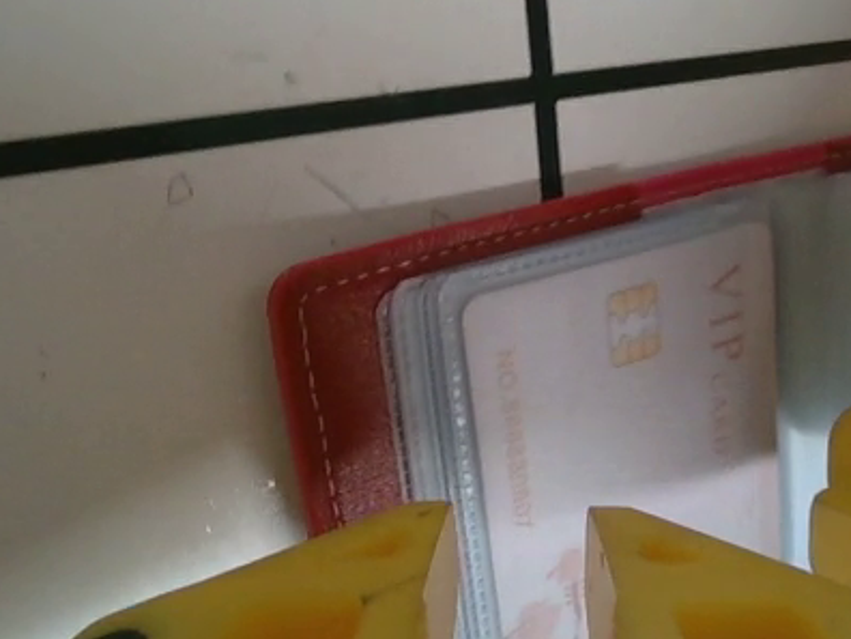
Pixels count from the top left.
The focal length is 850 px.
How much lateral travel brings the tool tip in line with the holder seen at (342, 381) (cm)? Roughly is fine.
2 centimeters to the left
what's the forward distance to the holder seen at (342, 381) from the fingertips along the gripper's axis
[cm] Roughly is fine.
~2 centimeters
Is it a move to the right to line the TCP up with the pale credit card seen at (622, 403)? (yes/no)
yes
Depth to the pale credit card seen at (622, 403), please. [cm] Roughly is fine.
~13 centimeters
